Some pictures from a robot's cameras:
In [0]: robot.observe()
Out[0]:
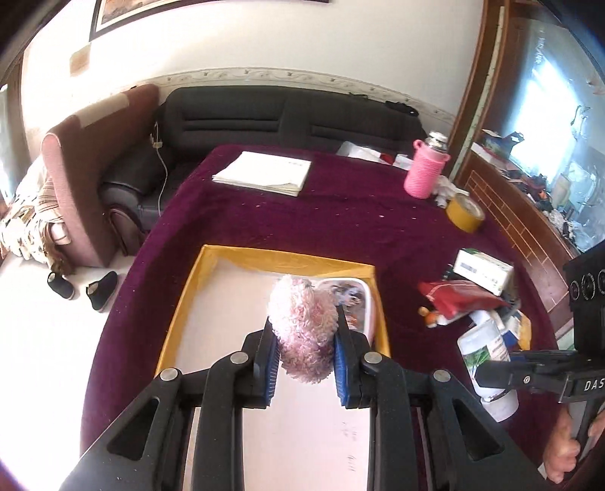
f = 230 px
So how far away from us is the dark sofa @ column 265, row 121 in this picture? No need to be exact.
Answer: The dark sofa @ column 265, row 121 lies at roughly 121 centimeters from the camera.
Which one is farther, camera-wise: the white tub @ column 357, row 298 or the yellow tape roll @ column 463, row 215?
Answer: From the camera's viewpoint, the farther of the white tub @ column 357, row 298 and the yellow tape roll @ column 463, row 215 is the yellow tape roll.
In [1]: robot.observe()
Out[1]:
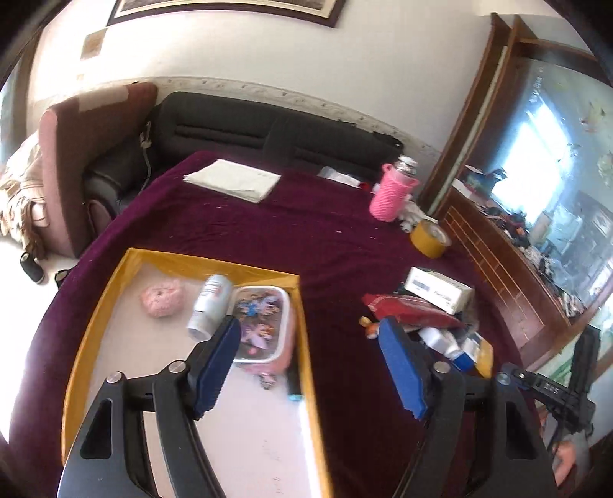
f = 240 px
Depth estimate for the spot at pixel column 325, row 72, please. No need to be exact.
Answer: The camera sees the spot at pixel column 325, row 72 at a depth of 122 centimeters.
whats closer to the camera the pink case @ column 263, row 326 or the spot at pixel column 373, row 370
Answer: Measured from the camera, the closer of the pink case @ column 263, row 326 and the spot at pixel column 373, row 370 is the pink case @ column 263, row 326.
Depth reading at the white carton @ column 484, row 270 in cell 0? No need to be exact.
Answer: Looking through the camera, the white carton @ column 484, row 270 in cell 0 is about 29 centimeters away.
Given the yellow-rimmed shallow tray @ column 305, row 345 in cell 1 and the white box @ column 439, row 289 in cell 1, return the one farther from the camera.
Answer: Checking the yellow-rimmed shallow tray @ column 305, row 345 in cell 1 against the white box @ column 439, row 289 in cell 1, the farther from the camera turns out to be the white box.
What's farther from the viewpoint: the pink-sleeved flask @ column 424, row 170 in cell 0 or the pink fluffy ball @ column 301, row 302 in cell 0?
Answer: In terms of distance to the camera, between the pink-sleeved flask @ column 424, row 170 in cell 0 and the pink fluffy ball @ column 301, row 302 in cell 0 the larger belongs to the pink-sleeved flask.
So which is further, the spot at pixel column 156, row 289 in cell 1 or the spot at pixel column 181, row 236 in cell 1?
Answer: Between the spot at pixel column 181, row 236 in cell 1 and the spot at pixel column 156, row 289 in cell 1, the one that lies farther from the camera is the spot at pixel column 181, row 236 in cell 1.
